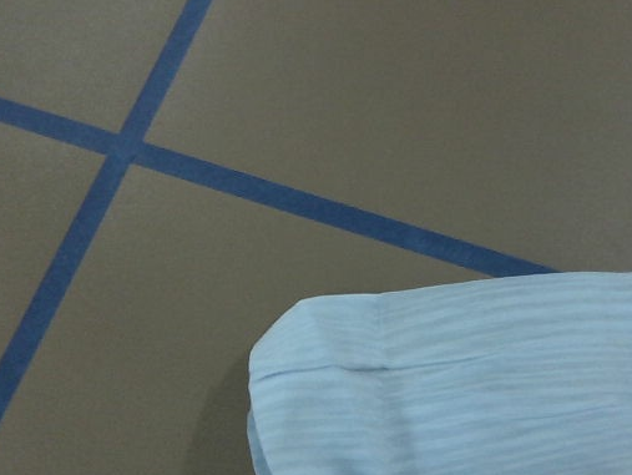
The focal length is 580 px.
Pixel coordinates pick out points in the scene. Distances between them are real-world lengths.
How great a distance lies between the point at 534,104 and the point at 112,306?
0.18 m

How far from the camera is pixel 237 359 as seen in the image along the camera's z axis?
0.650 feet

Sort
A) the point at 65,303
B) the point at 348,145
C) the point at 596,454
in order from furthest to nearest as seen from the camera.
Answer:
the point at 348,145
the point at 65,303
the point at 596,454

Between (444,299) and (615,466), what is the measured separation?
76 millimetres

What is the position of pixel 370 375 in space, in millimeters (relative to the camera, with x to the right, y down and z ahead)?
(18, 46, 192)

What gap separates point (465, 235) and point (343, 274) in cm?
4.8

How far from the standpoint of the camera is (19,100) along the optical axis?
0.23 metres

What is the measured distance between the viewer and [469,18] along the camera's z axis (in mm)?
249

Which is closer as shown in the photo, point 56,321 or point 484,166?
point 56,321

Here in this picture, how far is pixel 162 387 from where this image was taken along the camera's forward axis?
0.640 ft

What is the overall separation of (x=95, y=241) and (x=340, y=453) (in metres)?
0.12

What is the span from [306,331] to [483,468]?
72 millimetres

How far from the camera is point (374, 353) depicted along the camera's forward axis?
19.5 cm

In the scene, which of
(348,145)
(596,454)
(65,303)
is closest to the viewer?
(596,454)

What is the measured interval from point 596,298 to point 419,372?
7.0 centimetres

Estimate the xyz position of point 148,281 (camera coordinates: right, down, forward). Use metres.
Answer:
(-0.060, 0.016, 0.208)

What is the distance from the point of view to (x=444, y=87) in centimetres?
23.7

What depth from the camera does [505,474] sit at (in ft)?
0.60

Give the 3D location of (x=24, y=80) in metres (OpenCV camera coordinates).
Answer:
(-0.118, -0.063, 0.238)

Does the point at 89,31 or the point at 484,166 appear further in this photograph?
the point at 89,31

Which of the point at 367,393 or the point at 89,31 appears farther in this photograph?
the point at 89,31

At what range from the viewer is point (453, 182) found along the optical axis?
0.22 meters

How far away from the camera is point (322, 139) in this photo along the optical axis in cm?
22.9
